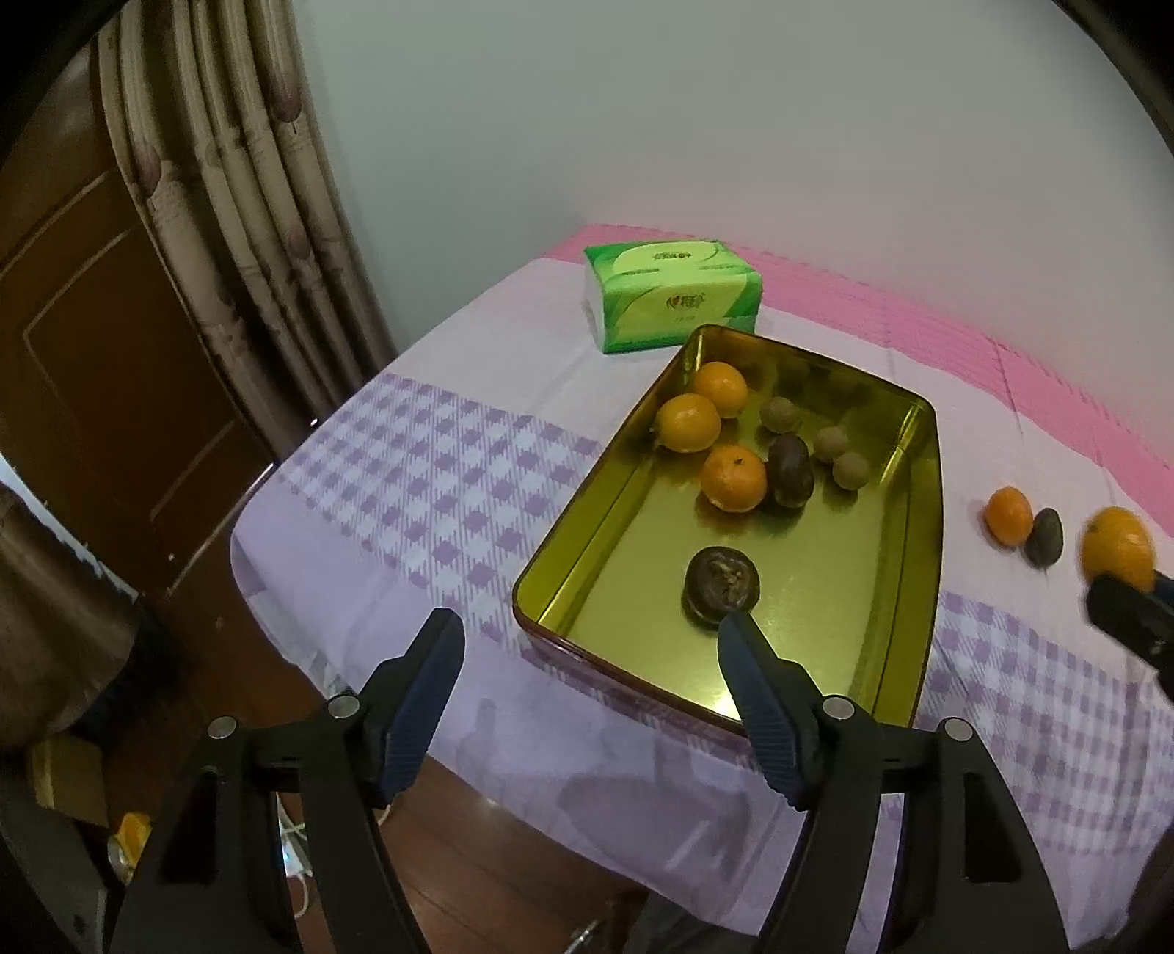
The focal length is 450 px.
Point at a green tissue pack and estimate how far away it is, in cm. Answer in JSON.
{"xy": [650, 293], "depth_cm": 31.6}
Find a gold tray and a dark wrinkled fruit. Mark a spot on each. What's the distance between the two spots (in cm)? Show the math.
Gold tray: pixel (850, 568), depth: about 22.3 cm
Dark wrinkled fruit: pixel (719, 577), depth: about 20.4 cm
Difference across the image: about 8.6 cm
Depth difference = 22.3 - 20.4 = 1.9 cm
Total distance = sqrt(difference across the image^2 + depth difference^2) = sqrt(8.6^2 + 1.9^2) = 8.8 cm
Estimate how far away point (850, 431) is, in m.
0.28
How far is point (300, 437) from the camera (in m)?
0.96
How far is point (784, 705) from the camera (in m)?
0.07
